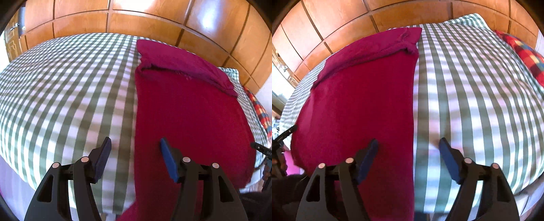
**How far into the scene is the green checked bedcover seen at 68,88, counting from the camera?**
The depth is 6.7 in.

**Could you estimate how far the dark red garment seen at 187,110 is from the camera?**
I'd say 6.9 in.

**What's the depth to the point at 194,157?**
About 5.0 in from the camera.

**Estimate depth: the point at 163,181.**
Looks like 4.1 in.

